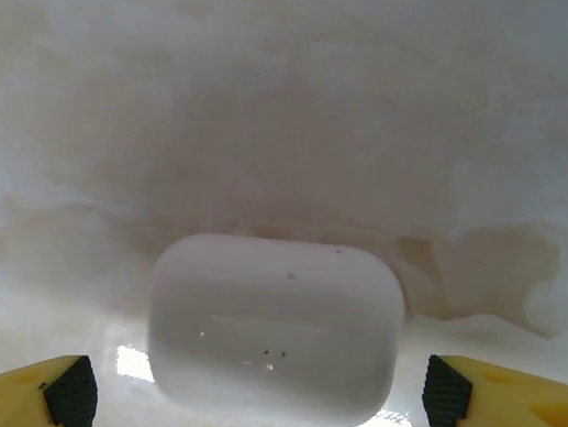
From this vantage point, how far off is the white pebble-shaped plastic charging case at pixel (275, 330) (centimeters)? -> 9.5
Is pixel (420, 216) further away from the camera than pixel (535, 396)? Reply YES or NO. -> YES
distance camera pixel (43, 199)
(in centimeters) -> 11.4
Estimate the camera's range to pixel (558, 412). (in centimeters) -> 7.3
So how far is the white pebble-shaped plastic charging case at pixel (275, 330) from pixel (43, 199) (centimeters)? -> 7.3
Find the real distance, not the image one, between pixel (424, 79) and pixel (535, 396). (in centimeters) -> 7.0
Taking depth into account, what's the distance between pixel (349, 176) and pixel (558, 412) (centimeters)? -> 6.2
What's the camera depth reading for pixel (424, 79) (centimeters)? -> 10.5
